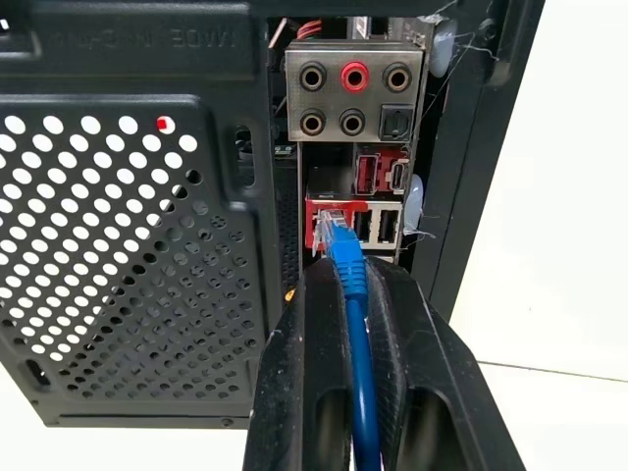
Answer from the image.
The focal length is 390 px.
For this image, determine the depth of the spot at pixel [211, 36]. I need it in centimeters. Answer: Depth: 9.9 cm.
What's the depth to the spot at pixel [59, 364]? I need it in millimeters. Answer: Maybe 167 mm.
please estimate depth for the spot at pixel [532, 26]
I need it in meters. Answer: It's roughly 0.094 m from the lens.
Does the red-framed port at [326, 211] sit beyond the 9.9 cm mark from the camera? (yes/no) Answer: yes
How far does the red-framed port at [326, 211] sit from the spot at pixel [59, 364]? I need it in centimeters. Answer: It comes to 13.5 cm.
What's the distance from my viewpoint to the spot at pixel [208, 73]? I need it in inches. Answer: Approximately 4.1 in.
